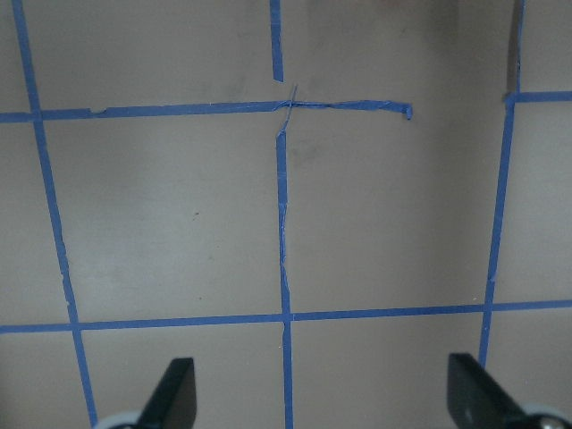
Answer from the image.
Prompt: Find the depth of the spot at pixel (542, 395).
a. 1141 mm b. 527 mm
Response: b

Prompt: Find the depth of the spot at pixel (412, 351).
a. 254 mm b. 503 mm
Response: b

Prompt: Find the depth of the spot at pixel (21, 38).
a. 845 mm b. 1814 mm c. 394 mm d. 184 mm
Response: c

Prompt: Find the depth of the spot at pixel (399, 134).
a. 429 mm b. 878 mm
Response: a

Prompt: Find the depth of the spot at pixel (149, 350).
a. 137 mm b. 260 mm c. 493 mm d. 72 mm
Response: c

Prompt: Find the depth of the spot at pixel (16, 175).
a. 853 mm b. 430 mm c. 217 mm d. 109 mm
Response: b

